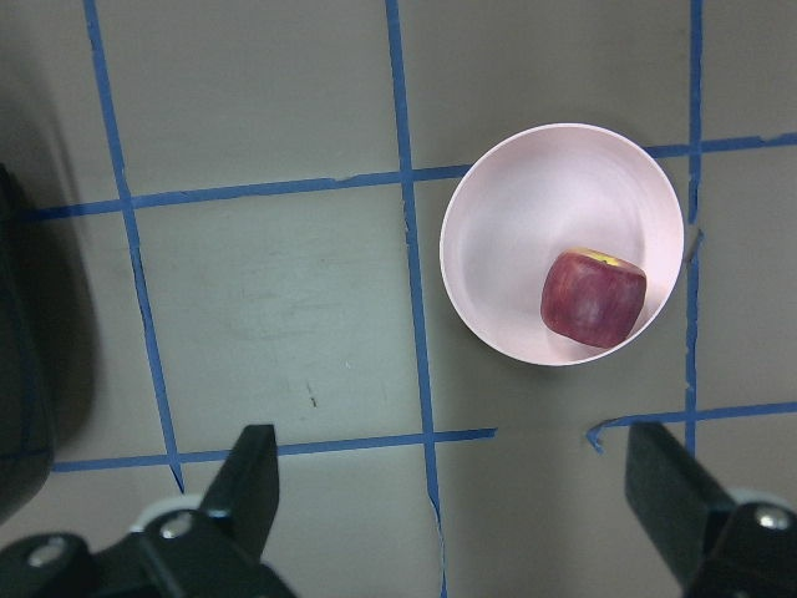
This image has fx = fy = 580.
- how far is the bowl seen at (557,187) in front of gripper along the direction its pointing
[cm] Format: JSON
- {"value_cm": 34.4}
- left shift needed to align gripper with the bowl seen at (557,187)? Format: JSON
- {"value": false}
- vertical gripper-frame offset to the bowl seen at (557,187) in cm? Format: JSON Count up as positive.
- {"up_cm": 6.0}
